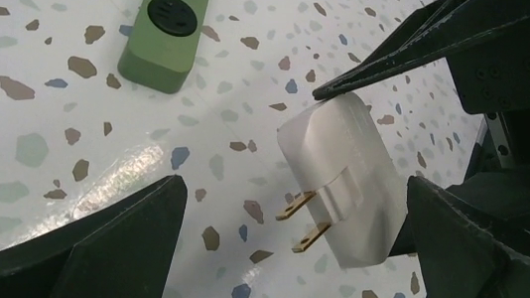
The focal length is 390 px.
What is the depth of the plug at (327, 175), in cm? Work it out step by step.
True size: about 6.3 cm
Edges: (295, 116), (375, 263)
Apparent size = sqrt((375 - 295)^2 + (263 - 116)^2) = 167 px
Distance from the camera = focal length * true size / apparent size = 390 * 6.3 / 167 = 14.7 cm
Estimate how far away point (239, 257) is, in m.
0.262
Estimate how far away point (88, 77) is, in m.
0.259
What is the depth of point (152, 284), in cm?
11.6
